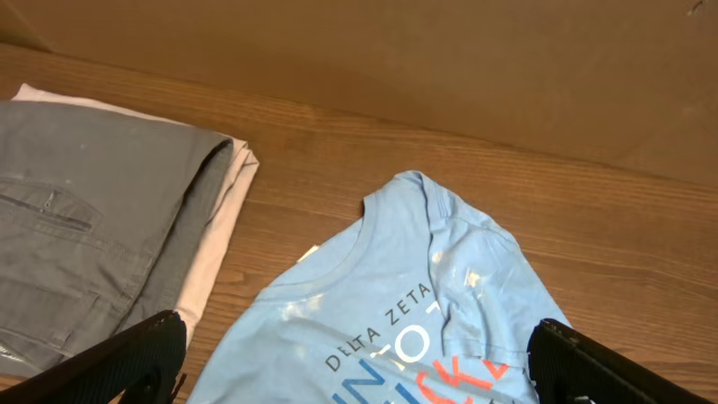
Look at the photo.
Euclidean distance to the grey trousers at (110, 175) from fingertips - 369 millimeters
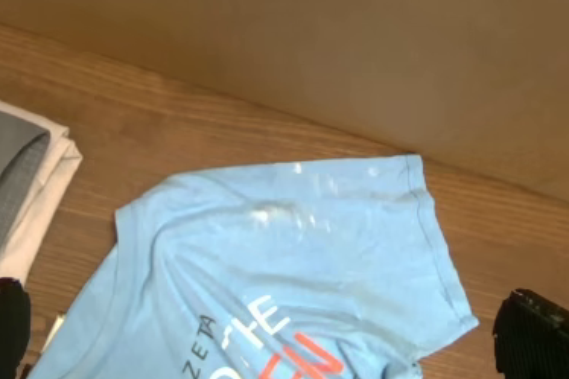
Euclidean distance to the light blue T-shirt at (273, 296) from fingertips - 370 millimeters
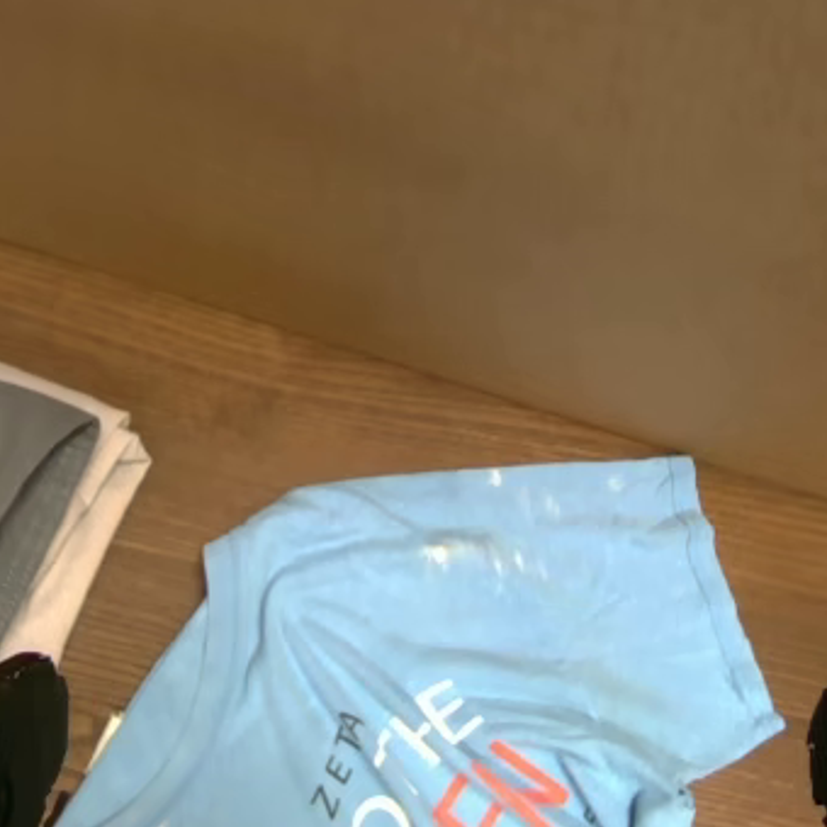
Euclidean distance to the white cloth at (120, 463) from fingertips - 380 millimeters
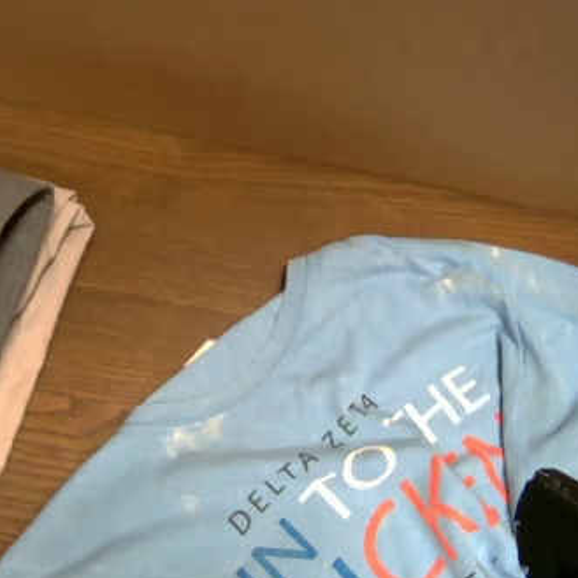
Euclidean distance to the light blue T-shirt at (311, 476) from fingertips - 321 millimeters
